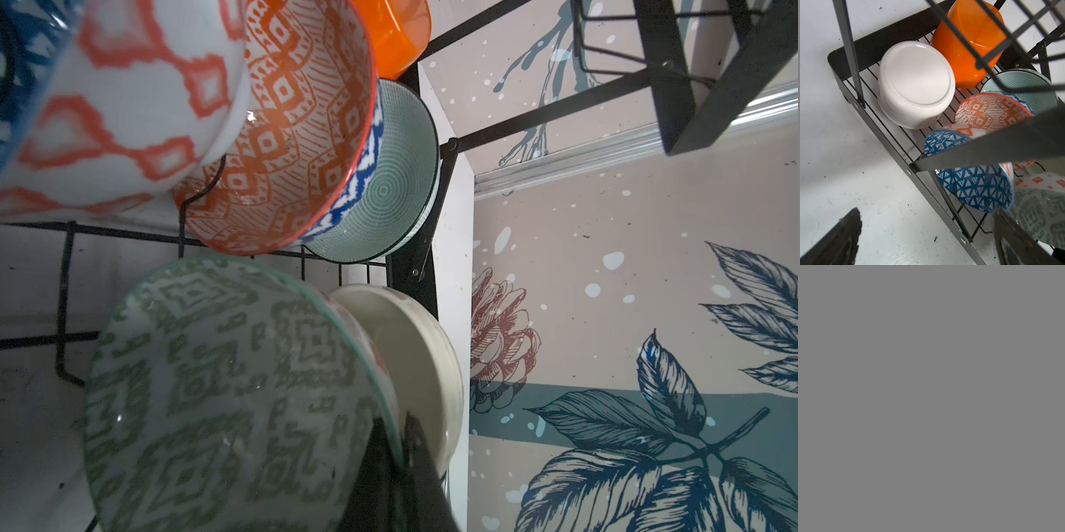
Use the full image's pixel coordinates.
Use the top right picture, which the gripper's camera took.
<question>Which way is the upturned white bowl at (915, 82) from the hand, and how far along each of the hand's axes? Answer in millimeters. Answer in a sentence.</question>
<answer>Head 9 millimeters to the left, 54 millimeters up and 127 millimeters forward.</answer>
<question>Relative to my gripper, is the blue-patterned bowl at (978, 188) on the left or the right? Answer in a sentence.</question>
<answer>I'd say right.</answer>
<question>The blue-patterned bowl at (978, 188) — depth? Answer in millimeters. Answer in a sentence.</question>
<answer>That's 210 millimeters.</answer>
